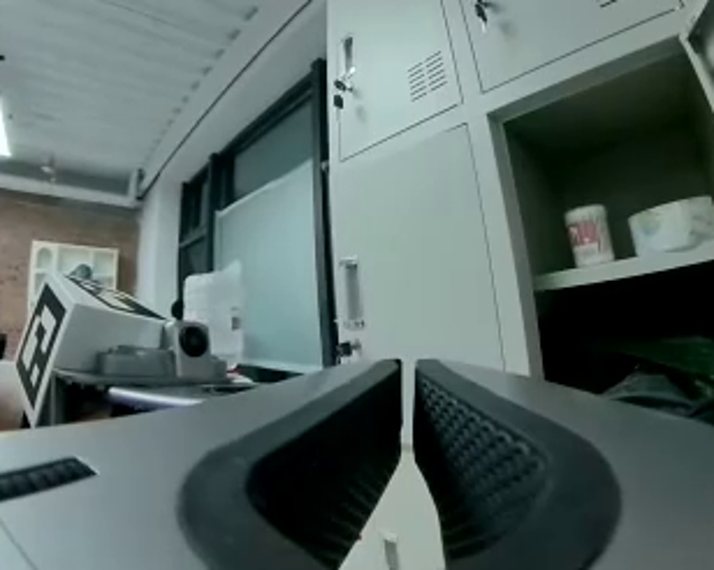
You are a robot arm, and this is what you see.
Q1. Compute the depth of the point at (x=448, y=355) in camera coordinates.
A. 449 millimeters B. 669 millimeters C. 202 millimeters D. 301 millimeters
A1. A. 449 millimeters

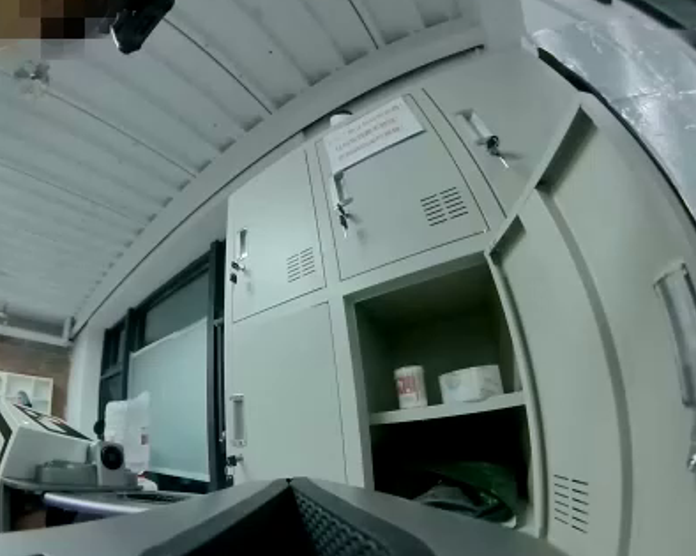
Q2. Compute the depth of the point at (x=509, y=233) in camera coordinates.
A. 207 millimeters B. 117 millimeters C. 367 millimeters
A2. C. 367 millimeters

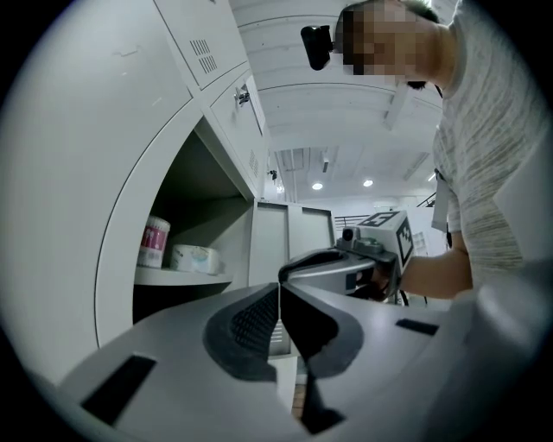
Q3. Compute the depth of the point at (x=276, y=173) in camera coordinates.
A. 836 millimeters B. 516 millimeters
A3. B. 516 millimeters

